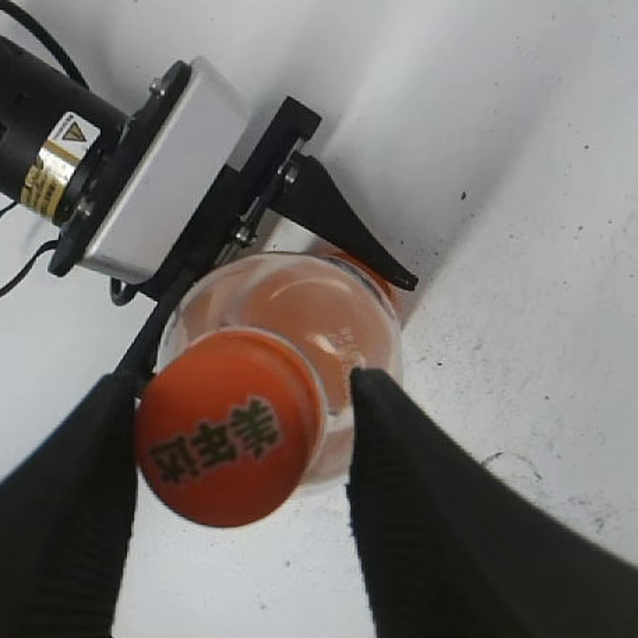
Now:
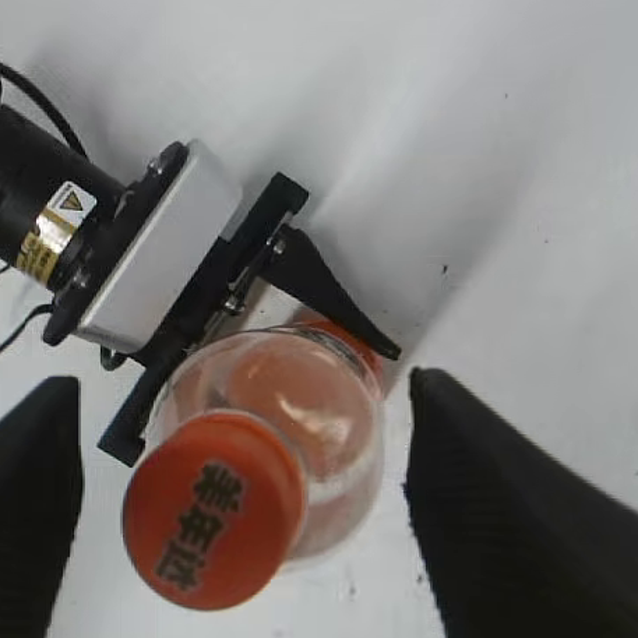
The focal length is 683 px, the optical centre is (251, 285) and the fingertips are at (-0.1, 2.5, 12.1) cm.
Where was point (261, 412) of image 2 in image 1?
[277, 331]
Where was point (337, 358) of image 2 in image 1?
[355, 282]
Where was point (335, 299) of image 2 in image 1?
[350, 229]
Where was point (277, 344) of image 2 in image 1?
[291, 266]
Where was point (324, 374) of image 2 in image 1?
[342, 298]
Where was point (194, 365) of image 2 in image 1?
[204, 288]
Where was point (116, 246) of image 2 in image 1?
[121, 172]
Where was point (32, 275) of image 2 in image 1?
[38, 210]
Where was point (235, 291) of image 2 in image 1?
[246, 222]
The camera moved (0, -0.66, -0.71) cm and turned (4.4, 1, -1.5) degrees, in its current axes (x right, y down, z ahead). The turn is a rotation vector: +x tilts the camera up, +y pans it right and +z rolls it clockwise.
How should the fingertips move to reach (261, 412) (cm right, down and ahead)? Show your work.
In image 1: (277, 331)
Lens distortion: small
Without the rotation = (277, 331) rotated by (-4.4, -1, 1.5) degrees = (263, 385)
Disparity in y = 385 - 412 = -27 px
Pixels from centre = 385 - 285 = 100 px
Depth = (focal length * move down - pixels from centre * move ahead) / disparity = (683 * (-0.66) - 100 * (-0.71)) / (-27) = (-450.78 - (-71)) / (-27) = -379.78 / (-27) = 14.1 cm
Right of the camera = (x - centre x) * depth / focal length = (261 - 251) * 14.1 / 683 = 0.2 cm
Down from the camera = (y - centre y) * depth / focal length = (412 - 285) * 14.1 / 683 = 2.6 cm
Offset = (right, down, depth) - fingertips = (0.2, 2.6, 14.1) - (-0.1, 2.5, 12.1) = (0.3, 0.1, 2.0) cm
Between the fingers? no
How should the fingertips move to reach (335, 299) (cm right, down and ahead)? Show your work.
In image 1: (350, 229)
Lens distortion: small
Without the rotation = (350, 229) rotated by (-4.4, -1, 1.5) degrees = (338, 284)
Disparity in y = 284 - 299 = -15 px
Pixels from centre = 284 - 285 = -1 px
Depth = (focal length * move down - pixels from centre * move ahead) / disparity = (683 * (-0.66) - (-1) * (-0.71)) / (-15) = (-450.78 - 0.71) / (-15) = -451.49 / (-15) = 30.1 cm
Right of the camera = (x - centre x) * depth / focal length = (335 - 251) * 30.1 / 683 = 3.7 cm
Down from the camera = (y - centre y) * depth / focal length = (299 - 285) * 30.1 / 683 = 0.6 cm
Offset = (right, down, depth) - fingertips = (3.7, 0.6, 30.1) - (-0.1, 2.5, 12.1) = (3.8, -1.9, 18.0) cm
Between the fingers? no
